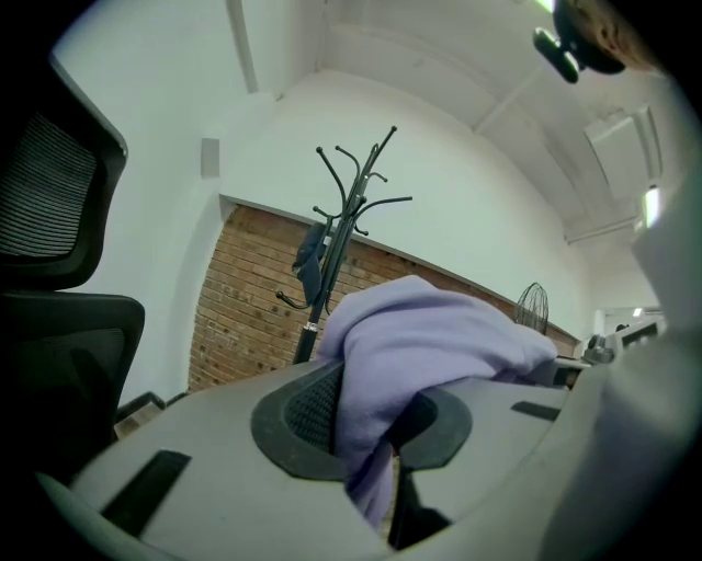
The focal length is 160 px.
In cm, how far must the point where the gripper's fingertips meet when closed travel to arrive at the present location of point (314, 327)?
41.8

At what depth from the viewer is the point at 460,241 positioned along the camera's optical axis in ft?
3.043

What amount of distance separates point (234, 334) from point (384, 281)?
950 mm

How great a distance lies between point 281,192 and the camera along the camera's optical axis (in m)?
0.787

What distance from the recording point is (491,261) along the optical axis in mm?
965

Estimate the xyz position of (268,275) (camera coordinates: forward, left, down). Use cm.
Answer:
(88.4, 48.3, -1.8)

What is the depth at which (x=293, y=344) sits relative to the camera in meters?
0.867

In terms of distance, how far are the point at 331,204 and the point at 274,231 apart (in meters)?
0.382

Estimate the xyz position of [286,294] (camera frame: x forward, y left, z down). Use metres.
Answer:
(0.891, 0.371, 0.087)

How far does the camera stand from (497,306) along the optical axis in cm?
108.2

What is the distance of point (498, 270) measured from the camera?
97.2 centimetres

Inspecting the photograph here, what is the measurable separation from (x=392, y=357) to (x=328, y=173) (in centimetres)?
99.7

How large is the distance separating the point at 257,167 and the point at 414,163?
980 millimetres

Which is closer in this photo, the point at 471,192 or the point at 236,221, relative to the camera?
the point at 236,221

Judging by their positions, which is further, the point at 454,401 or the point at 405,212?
the point at 405,212

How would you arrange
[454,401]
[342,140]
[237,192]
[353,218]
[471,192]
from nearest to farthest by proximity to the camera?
[454,401] → [353,218] → [237,192] → [342,140] → [471,192]

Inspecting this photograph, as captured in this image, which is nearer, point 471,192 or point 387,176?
point 387,176

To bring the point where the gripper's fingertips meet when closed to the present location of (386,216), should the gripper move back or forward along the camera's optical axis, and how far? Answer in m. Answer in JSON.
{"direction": "forward", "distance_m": 0.756}

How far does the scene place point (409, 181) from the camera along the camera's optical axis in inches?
35.91

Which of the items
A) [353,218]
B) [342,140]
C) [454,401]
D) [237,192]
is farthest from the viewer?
[342,140]

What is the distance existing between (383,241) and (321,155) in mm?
521

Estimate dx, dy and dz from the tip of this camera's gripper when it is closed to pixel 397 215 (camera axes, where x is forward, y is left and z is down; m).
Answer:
(0.766, -0.242, -0.410)

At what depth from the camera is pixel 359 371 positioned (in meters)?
0.091

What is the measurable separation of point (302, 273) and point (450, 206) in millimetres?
1020

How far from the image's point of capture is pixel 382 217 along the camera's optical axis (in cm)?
86.1

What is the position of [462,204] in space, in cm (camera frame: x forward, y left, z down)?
(96.2, -75.3, -51.4)

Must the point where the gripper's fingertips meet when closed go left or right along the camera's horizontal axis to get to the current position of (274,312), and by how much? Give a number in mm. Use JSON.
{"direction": "left", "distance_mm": 446}
